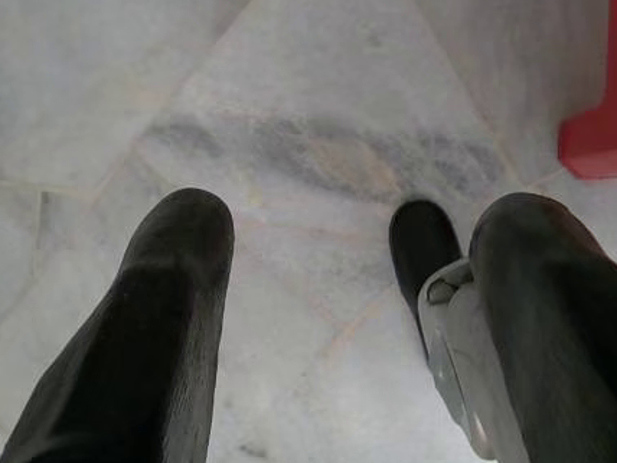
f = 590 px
z offset the surface at column 547, row 3 from the surface at column 490, row 247 - 48.4 cm
the surface at column 30, row 331 distance to camera - 72.2 cm
distance camera to the surface at column 613, row 54 - 48.1 cm
the surface at column 48, row 185 distance to camera - 68.8 cm
the surface at column 436, row 87–the surface at column 48, row 185 distance - 45.9 cm
the surface at column 30, row 131 camera range - 68.2 cm
depth of the surface at column 436, row 87 - 60.8 cm
the surface at column 490, row 247 to the surface at column 30, row 131 dist - 69.5 cm
